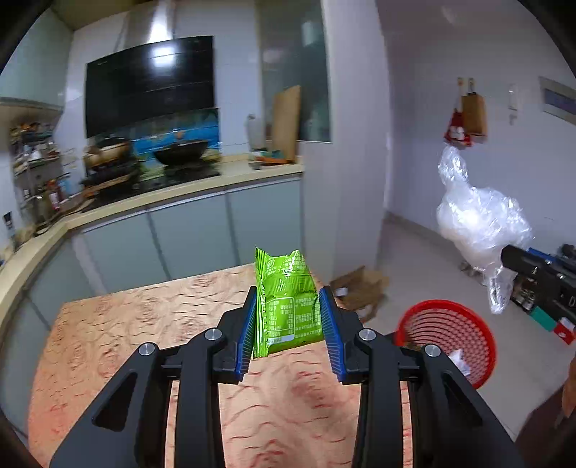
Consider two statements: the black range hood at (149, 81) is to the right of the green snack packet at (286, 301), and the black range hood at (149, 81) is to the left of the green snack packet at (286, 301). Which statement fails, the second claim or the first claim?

the first claim

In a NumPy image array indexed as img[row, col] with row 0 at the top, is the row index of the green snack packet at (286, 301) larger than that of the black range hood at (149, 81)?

yes

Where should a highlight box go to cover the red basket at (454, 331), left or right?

right

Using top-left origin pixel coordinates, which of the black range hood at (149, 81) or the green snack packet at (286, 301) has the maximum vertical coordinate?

the green snack packet

